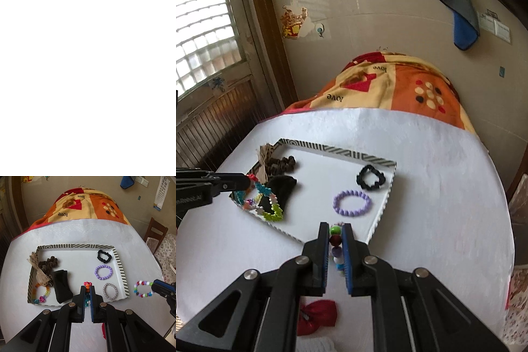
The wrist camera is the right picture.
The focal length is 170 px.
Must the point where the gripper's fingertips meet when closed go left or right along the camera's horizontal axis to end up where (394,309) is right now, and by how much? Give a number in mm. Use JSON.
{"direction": "right", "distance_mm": 30}

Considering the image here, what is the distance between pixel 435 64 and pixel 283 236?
76.8 cm

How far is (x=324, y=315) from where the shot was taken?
178 millimetres

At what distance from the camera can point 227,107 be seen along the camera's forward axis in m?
0.496

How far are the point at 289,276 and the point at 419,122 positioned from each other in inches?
17.63

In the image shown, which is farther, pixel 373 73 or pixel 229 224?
pixel 373 73

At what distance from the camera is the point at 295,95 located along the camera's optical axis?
2.712 feet

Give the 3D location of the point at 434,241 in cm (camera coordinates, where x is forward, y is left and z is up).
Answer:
(26.1, -15.5, -11.6)

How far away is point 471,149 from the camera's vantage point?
36.8 cm

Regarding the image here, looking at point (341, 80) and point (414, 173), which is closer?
point (414, 173)

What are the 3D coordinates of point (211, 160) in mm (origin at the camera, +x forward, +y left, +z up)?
(482, 552, 71)

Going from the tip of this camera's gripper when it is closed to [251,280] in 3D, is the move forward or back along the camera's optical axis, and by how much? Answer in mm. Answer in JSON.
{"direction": "back", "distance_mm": 78}

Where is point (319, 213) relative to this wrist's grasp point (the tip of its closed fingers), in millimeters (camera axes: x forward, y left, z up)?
(186, 50, -31)

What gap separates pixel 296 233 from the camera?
28.6 centimetres

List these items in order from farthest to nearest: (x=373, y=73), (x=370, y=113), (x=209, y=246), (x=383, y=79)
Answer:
(x=373, y=73) → (x=383, y=79) → (x=370, y=113) → (x=209, y=246)

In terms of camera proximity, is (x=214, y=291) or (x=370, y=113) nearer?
(x=214, y=291)

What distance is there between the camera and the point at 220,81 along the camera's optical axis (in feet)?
1.351

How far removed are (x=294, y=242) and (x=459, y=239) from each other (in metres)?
0.318

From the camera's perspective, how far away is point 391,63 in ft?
1.756

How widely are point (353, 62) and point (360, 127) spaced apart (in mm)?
379

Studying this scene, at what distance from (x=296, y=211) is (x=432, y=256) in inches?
10.86

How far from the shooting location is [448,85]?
1.597 ft

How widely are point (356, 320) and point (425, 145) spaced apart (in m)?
0.402

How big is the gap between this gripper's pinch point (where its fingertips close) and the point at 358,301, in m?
0.170

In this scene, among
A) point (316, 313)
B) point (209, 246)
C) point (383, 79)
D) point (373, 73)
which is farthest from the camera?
point (373, 73)

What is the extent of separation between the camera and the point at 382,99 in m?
0.456

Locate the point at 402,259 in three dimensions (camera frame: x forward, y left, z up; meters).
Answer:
(0.246, -0.089, -0.138)
